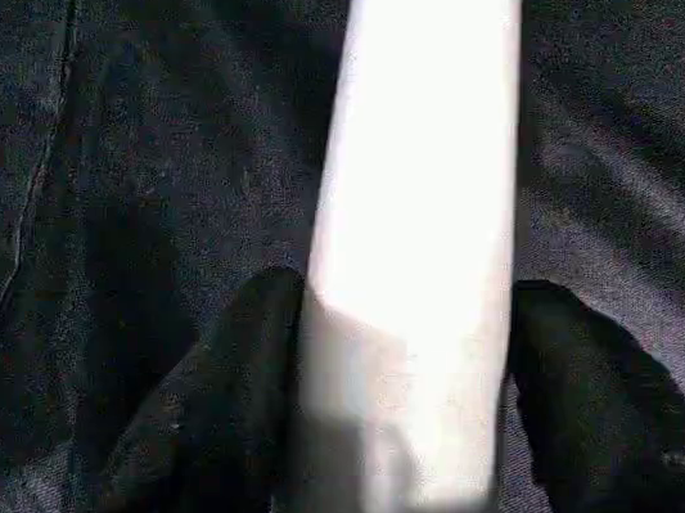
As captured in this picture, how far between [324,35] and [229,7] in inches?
1.39

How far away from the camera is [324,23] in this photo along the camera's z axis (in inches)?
6.49

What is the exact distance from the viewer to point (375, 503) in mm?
75

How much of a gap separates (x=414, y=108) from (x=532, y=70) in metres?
0.077

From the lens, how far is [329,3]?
0.544 feet

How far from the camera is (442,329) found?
81 mm

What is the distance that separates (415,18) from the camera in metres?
0.101

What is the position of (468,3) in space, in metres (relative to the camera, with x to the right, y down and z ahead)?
(0.026, -0.052, 0.101)

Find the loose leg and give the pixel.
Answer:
(423, 197)

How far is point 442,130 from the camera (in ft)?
0.303

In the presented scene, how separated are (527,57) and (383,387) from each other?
119mm

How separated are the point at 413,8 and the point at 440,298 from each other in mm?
60

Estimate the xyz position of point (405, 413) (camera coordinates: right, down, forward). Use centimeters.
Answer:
(1.0, 2.4, 7.9)

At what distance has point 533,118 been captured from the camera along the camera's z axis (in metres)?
0.148

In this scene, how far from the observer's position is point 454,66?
0.315 feet
